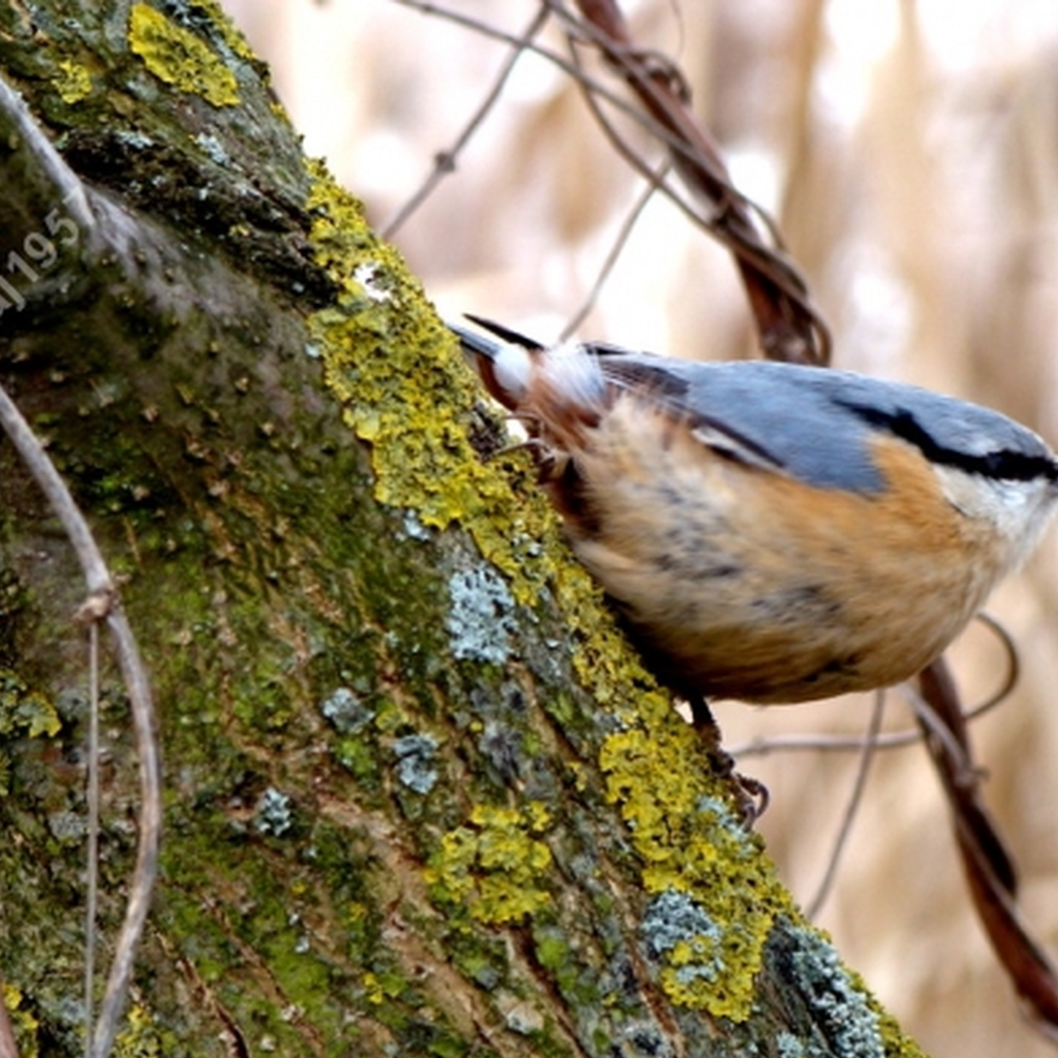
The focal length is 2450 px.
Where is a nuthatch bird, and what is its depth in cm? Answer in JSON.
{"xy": [777, 507], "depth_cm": 45.9}
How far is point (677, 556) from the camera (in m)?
0.447
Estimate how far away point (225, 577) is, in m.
0.361
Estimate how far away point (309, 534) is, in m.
0.363
